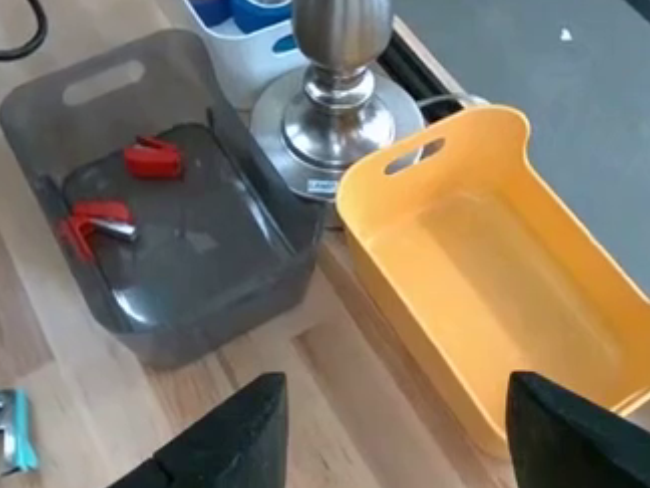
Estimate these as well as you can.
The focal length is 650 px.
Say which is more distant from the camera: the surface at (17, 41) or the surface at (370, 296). The surface at (17, 41).
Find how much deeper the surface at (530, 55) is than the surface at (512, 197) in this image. 127.5 centimeters.
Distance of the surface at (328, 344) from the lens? 42.2 centimeters.
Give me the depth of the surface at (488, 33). 176.1 centimeters.
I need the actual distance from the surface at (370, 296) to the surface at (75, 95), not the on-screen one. 23.8 centimeters.
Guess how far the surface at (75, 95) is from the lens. 44.3 centimeters.
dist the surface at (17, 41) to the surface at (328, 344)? 36.8 centimeters.
